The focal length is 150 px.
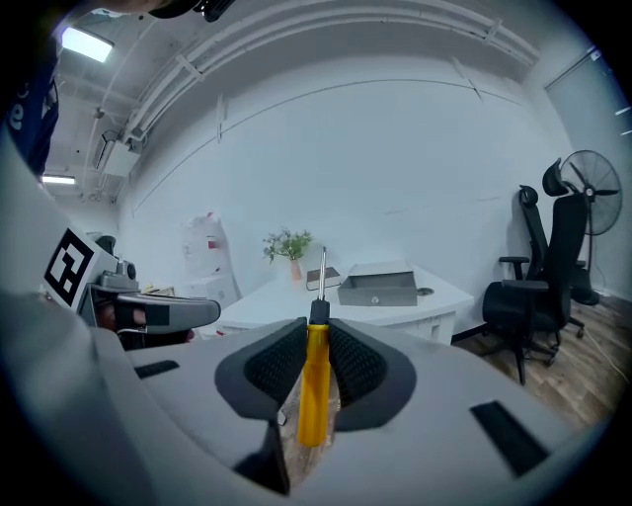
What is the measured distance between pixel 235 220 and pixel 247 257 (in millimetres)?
317

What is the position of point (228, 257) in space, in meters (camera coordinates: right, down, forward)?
(-0.764, 0.071, 1.159)

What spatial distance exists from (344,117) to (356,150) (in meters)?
0.304

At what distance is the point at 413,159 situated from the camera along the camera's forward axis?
31.23 inches

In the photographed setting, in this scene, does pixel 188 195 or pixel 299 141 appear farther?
pixel 188 195

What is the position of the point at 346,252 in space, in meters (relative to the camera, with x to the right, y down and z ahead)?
(0.179, 0.022, 0.951)

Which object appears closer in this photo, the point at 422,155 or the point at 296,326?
the point at 296,326

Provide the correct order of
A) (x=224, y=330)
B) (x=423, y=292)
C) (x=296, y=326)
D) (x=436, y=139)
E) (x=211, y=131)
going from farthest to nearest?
(x=211, y=131) > (x=436, y=139) > (x=224, y=330) > (x=423, y=292) > (x=296, y=326)

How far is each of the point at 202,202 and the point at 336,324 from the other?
1635mm

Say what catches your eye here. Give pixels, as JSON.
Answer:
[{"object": "slim-shafted screwdriver", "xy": [312, 390]}]

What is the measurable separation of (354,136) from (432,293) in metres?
1.022

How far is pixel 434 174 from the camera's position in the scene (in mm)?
772

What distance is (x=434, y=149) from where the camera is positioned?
748mm

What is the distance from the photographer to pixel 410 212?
2.745 feet

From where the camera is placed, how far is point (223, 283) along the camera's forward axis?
3.465 feet

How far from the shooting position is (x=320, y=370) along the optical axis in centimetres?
10.2

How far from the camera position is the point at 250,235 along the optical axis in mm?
1099

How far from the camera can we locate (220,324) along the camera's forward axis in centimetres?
48.2
